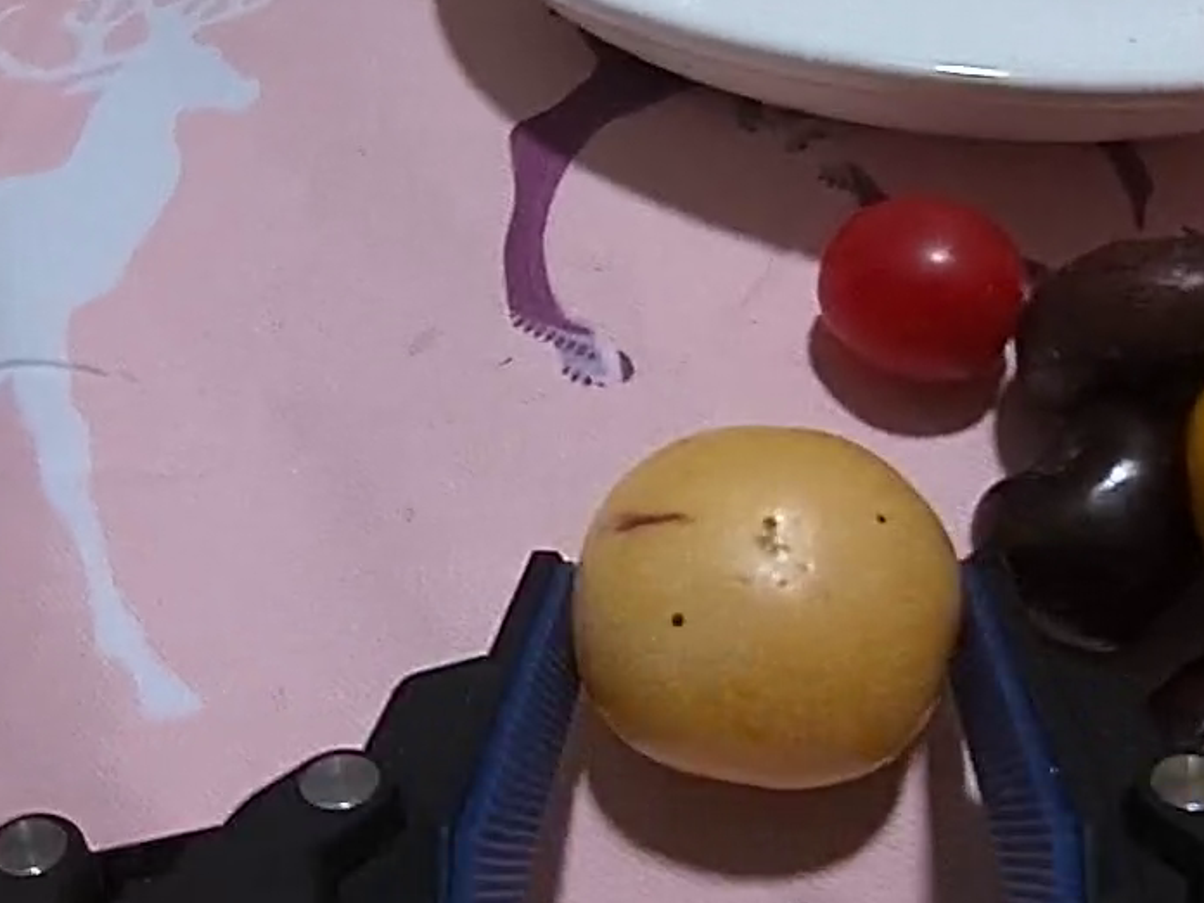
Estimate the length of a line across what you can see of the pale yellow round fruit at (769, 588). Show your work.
Real span: about 4.0 cm
Edge pixels: (742, 785), (793, 427)
Apparent span = sqrt((793 - 742)^2 + (785 - 427)^2) = 362 px
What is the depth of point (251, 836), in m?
0.067
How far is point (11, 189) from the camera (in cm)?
20.3
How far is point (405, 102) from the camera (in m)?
0.217
